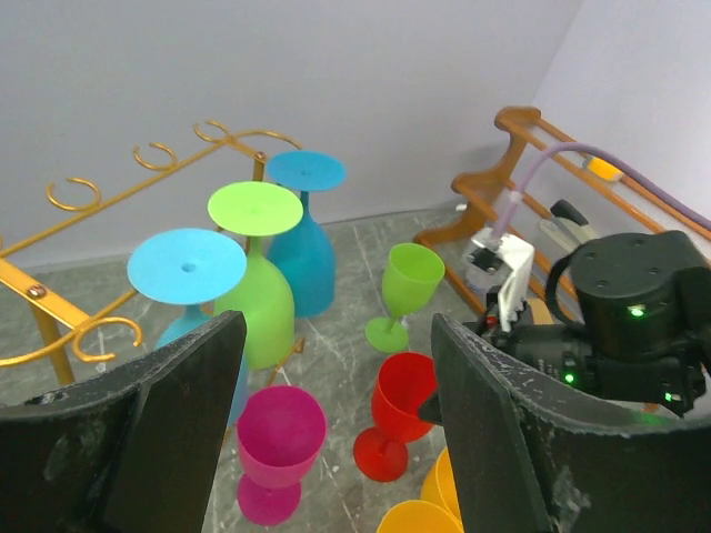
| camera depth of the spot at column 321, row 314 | 72.7 cm. |
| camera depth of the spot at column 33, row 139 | 56.6 cm. |
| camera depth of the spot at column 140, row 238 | 74.9 cm. |
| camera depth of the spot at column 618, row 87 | 77.8 cm. |
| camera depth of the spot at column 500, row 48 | 80.5 cm. |
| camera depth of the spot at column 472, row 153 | 98.9 cm. |
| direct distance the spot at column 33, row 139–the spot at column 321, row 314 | 47.1 cm. |
